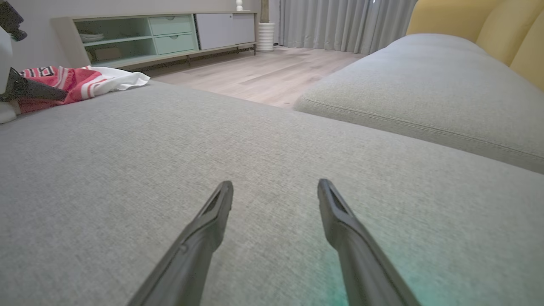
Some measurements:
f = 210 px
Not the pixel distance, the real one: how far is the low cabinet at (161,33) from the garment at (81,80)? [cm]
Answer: Around 194.4 centimetres
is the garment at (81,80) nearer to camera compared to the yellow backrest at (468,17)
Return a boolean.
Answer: True
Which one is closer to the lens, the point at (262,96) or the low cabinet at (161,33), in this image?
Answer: The point at (262,96)
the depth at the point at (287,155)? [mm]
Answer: Around 173 millimetres
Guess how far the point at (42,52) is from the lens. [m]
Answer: Around 1.474 metres
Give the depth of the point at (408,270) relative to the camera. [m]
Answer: Around 0.097 metres
